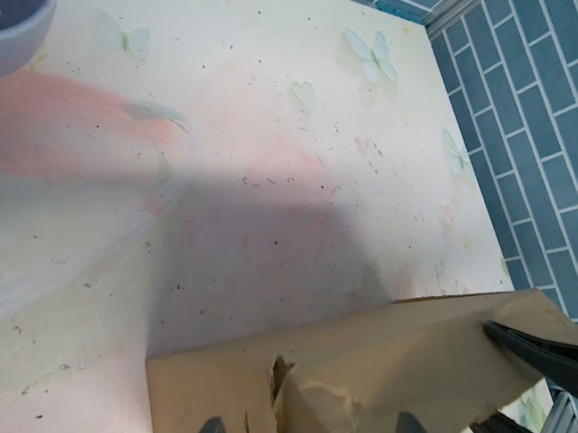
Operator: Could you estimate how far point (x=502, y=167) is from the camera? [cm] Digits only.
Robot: 69.3
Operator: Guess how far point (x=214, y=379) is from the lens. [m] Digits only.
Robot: 0.178
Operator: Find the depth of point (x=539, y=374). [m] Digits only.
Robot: 0.208
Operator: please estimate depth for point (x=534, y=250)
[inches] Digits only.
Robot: 26.5
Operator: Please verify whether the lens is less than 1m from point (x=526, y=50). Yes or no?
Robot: Yes
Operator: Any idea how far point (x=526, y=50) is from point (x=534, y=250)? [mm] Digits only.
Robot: 352
